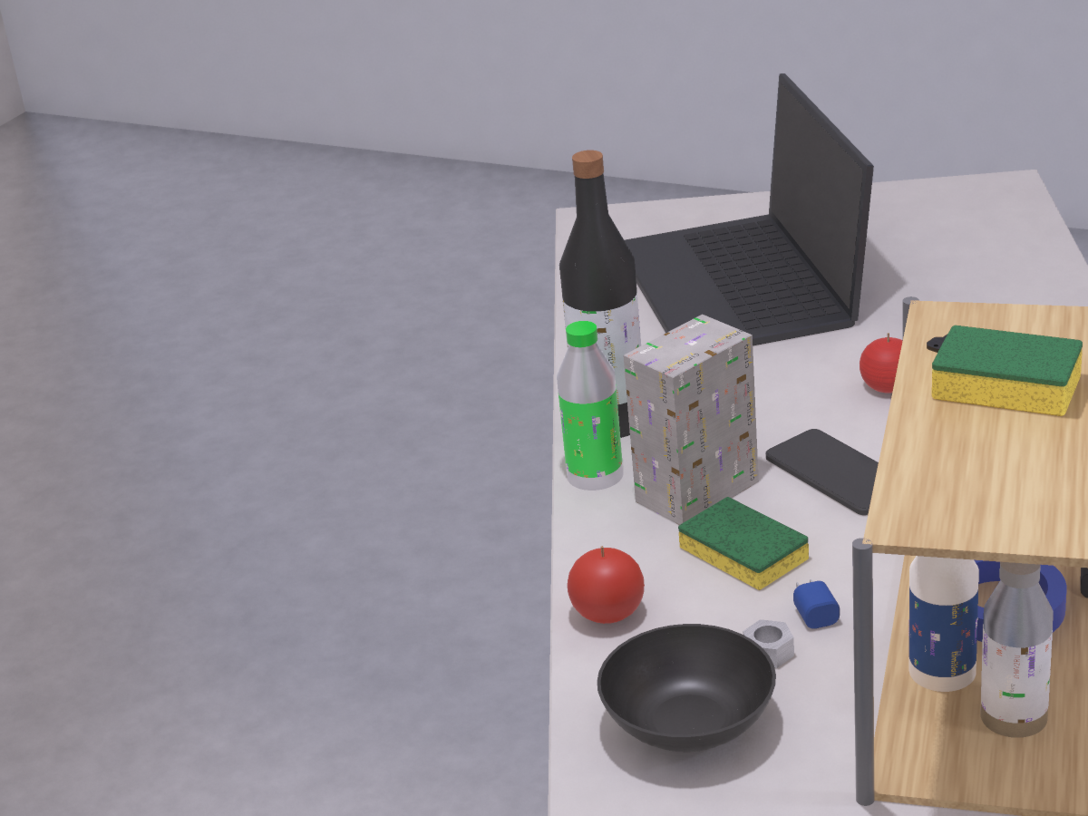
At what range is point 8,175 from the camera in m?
5.30

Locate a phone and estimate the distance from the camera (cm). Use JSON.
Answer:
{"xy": [828, 468], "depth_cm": 185.9}

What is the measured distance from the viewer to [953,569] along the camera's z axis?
1501 mm

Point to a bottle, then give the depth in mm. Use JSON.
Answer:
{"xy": [1016, 653], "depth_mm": 1456}

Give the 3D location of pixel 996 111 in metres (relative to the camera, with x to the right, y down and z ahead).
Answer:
(1.039, -0.681, 4.334)

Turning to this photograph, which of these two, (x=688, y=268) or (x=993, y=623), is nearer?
(x=993, y=623)

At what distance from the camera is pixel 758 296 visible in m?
2.18

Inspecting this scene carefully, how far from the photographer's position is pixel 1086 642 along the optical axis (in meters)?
1.59

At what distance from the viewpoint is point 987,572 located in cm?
167.2

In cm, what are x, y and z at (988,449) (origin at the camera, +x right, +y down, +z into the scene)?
(33.7, 3.1, 143.4)

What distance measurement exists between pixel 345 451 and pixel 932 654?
94.70 inches

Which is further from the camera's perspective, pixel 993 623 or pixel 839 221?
pixel 839 221

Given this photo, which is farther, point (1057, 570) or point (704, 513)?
point (704, 513)

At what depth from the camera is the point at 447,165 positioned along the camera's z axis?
5063 millimetres

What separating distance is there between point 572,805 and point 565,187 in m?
3.49

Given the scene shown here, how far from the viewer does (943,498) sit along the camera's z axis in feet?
4.54

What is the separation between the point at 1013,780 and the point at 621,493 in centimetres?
54.0

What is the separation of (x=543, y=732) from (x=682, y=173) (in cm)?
212.1

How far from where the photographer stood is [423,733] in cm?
305.1
